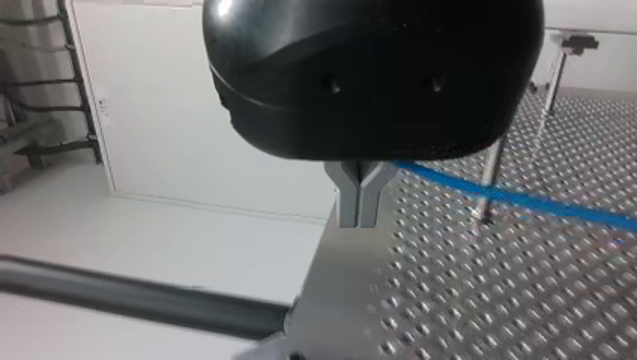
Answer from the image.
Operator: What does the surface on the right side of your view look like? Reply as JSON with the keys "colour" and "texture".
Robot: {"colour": "silver-grey", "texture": "raised bumps in a regular pattern"}
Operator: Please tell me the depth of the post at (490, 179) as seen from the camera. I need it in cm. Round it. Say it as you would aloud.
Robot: thirty-eight centimetres
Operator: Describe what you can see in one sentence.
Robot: A black rounded gripper body with two grey fingers held close together is over the edge of a bumpy metal surface, with a blue cable or strip running off to the right and white panels in the background.
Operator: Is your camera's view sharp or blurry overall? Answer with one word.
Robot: Blurry
